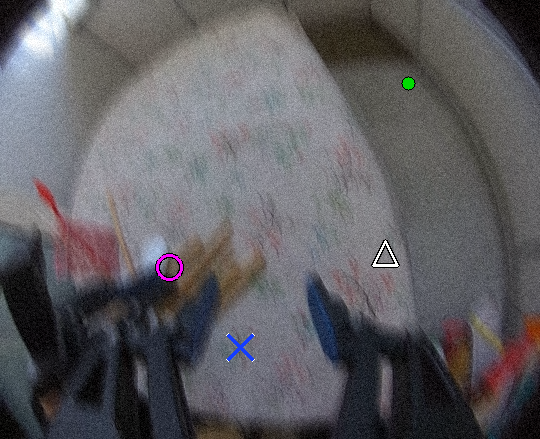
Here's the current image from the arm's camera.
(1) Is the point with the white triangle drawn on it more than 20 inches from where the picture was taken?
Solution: no
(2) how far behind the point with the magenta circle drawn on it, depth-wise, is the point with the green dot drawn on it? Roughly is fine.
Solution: approximately 9 inches
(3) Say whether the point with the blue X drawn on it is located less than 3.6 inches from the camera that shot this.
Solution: no
